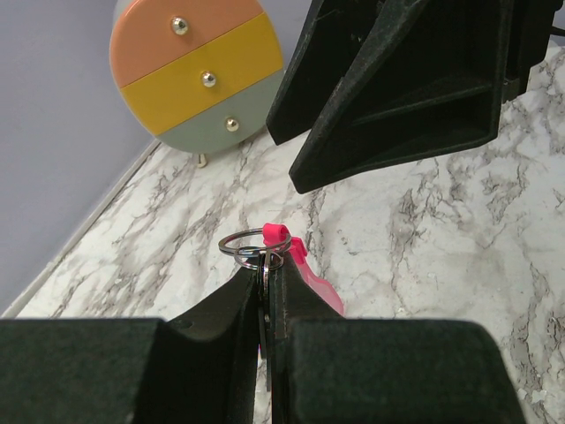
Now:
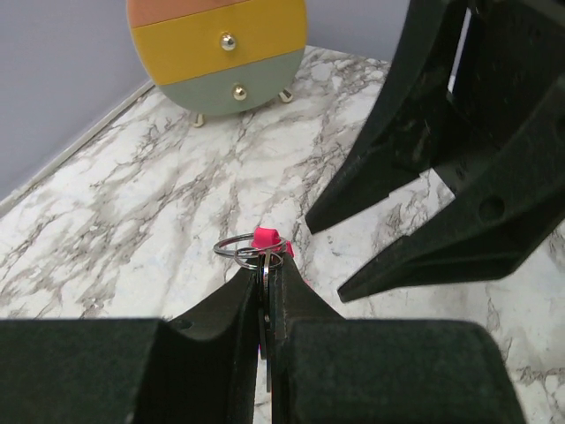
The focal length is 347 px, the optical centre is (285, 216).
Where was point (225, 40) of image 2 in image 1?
[205, 78]
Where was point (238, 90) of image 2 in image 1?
[230, 122]
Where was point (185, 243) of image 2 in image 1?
[203, 276]
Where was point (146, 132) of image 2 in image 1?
[156, 183]
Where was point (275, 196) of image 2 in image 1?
[283, 212]
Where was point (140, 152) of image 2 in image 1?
[153, 202]
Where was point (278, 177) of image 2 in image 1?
[283, 193]
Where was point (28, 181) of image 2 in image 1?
[60, 252]
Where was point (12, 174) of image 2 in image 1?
[45, 248]
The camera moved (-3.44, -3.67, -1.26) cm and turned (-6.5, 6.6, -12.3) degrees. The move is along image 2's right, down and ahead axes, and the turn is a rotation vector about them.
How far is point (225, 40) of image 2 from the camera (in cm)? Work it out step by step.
Match in image 1: (205, 78)
Lens distortion: small
With the camera's turn undone = (205, 78) rotated by (6.5, -6.6, 12.3) degrees = (195, 5)
Parallax in y = 5 − 40 = -35 px
Pixels from centre = 5 − 216 = -211 px
Depth = (focal length × move down − pixels from centre × move ahead) ÷ parallax = (347 × (-3.67) − (-211) × (-1.26)) ÷ (-35) = (-1273.49 − 265.86) ÷ (-35) = -1539.35 ÷ (-35) = 44.0 cm
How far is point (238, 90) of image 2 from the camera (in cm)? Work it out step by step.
Match in image 1: (230, 122)
Lens distortion: small
With the camera's turn undone = (230, 122) rotated by (6.5, -6.6, 12.3) degrees = (213, 61)
Parallax in y = 61 − 90 = -29 px
Pixels from centre = 61 − 216 = -155 px
Depth = (focal length × move down − pixels from centre × move ahead) ÷ parallax = (347 × (-3.67) − (-155) × (-1.26)) ÷ (-29) = (-1273.49 − 195.3) ÷ (-29) = -1468.79 ÷ (-29) = 50.6 cm
